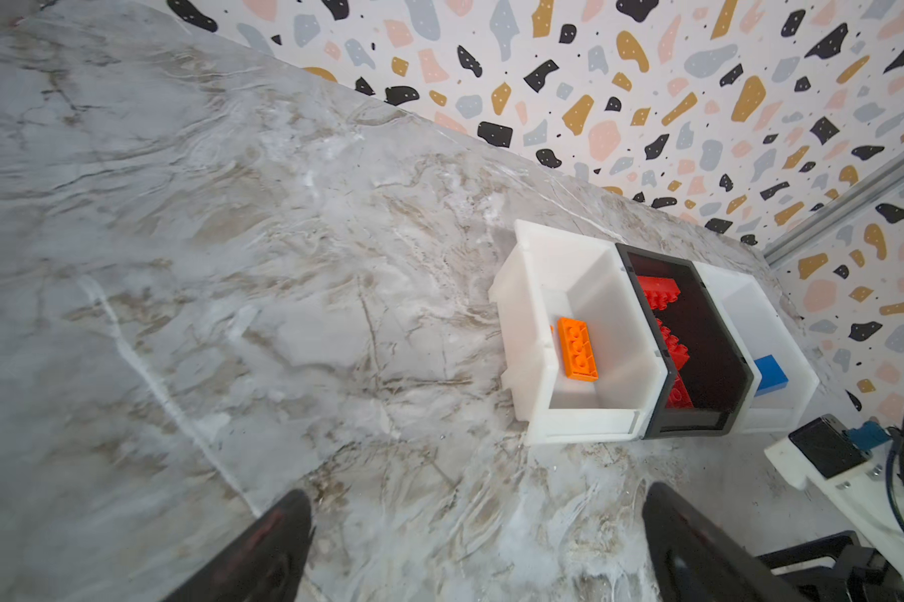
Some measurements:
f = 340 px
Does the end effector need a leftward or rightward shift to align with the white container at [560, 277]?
I'd say right.
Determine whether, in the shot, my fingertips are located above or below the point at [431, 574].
The fingertips appear above the point at [431, 574] in the shot.
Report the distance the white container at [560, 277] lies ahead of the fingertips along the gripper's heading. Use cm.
About 29.9 centimeters, forward only.
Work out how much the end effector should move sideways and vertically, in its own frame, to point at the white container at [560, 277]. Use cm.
You'd move 10.1 centimeters to the right and 4.6 centimeters down.
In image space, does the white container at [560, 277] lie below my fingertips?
No.
